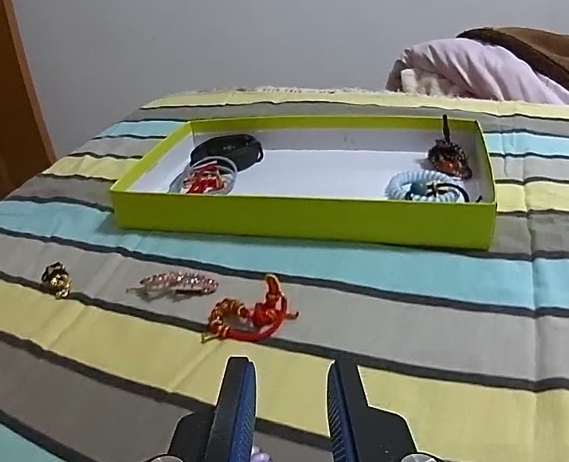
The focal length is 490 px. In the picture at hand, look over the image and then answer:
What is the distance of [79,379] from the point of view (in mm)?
244

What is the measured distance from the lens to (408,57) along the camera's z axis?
2.761ft

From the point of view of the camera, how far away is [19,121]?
1.066 m

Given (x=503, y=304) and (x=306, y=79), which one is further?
(x=306, y=79)

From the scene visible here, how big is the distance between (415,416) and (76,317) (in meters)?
0.213

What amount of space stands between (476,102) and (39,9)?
129.0cm

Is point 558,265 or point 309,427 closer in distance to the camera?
point 309,427

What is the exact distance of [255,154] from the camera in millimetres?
435

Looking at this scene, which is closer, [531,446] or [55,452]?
[531,446]

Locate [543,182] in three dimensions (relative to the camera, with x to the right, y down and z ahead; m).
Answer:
(0.206, -0.041, 0.352)

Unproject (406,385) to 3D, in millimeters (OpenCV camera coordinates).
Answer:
(58, 73, 220)

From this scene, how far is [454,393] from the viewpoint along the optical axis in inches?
8.35

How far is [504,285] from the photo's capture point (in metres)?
0.268

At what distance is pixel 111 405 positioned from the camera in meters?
0.227

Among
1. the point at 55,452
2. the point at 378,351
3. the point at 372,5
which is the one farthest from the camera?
the point at 372,5

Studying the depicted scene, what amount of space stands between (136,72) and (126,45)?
91 mm

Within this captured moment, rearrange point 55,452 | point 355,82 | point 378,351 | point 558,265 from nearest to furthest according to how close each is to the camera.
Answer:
1. point 55,452
2. point 378,351
3. point 558,265
4. point 355,82

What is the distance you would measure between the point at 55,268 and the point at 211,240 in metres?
0.116

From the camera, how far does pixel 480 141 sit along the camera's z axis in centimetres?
37.2

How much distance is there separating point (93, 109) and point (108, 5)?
33.4cm

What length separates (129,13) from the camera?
4.221 feet

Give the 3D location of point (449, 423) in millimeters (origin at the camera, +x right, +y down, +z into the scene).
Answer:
(74, 85, 198)

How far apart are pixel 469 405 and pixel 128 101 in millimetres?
1431
